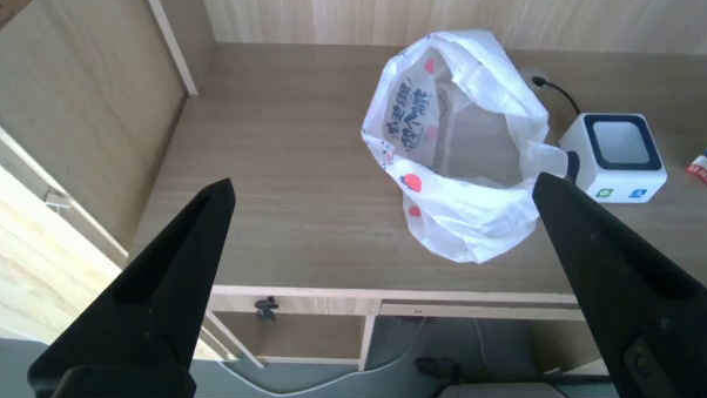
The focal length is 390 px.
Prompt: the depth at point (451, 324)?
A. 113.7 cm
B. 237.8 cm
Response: A. 113.7 cm

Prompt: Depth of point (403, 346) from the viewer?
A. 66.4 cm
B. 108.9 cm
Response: B. 108.9 cm

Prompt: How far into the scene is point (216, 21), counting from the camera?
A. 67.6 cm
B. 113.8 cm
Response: A. 67.6 cm

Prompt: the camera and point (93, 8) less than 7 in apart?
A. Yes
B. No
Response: B. No

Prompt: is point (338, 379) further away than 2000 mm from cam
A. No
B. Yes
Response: A. No

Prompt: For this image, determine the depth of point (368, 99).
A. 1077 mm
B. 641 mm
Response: B. 641 mm

